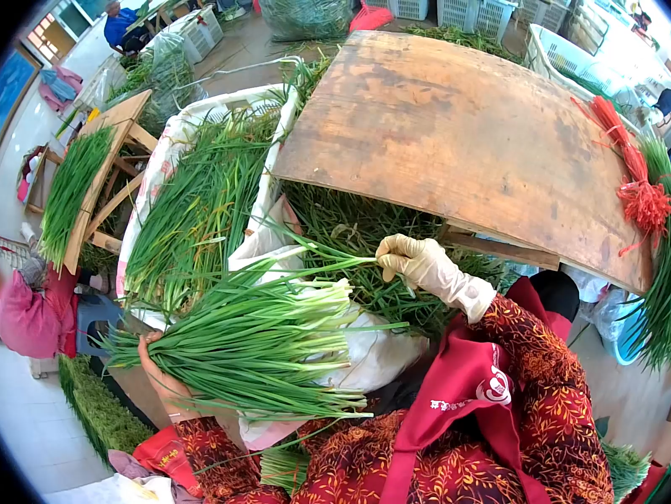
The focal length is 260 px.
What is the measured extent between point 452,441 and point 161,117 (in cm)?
162.9

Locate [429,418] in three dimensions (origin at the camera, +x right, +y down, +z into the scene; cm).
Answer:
(9.0, 16.4, 20.1)

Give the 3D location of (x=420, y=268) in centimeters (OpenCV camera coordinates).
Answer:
(11.0, 2.1, 32.0)

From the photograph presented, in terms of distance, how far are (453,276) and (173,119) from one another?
36.08 inches

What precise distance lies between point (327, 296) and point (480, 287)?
205 mm

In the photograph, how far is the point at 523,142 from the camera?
1.062ft

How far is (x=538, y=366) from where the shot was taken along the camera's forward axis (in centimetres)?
23.2

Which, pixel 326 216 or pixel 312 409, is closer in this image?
pixel 312 409

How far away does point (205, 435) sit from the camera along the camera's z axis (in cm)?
28.4

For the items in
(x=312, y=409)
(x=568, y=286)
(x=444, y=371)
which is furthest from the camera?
(x=568, y=286)

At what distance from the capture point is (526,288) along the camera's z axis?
15.02 inches

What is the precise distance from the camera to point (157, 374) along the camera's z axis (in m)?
0.30

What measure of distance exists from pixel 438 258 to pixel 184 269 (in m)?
0.60

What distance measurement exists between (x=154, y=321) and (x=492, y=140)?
0.82 meters

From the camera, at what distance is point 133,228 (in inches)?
22.88

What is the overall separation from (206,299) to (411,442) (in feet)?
1.13

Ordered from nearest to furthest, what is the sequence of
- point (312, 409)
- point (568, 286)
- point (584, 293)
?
point (312, 409) → point (568, 286) → point (584, 293)

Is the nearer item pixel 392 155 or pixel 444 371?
pixel 444 371

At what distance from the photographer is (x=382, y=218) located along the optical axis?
60.6cm

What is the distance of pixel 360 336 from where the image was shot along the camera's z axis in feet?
1.40

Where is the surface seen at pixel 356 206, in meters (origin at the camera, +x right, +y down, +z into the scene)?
(0.050, -0.112, 0.619)

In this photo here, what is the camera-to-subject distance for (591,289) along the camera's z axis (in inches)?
20.88

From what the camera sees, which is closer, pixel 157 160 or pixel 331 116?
pixel 331 116
